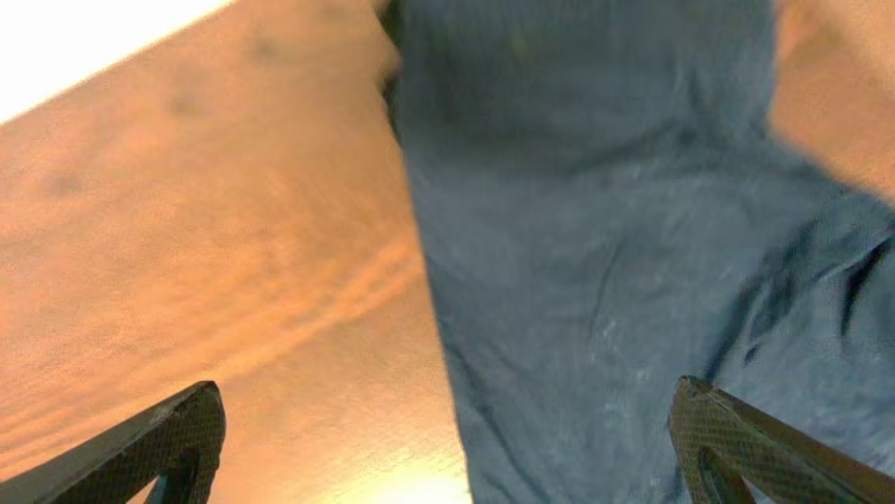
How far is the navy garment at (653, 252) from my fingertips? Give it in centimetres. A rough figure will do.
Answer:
28
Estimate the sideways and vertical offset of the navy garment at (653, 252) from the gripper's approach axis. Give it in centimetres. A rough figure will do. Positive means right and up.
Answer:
15, -7
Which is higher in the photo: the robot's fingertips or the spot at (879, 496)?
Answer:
the robot's fingertips
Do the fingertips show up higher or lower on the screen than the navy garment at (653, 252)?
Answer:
lower
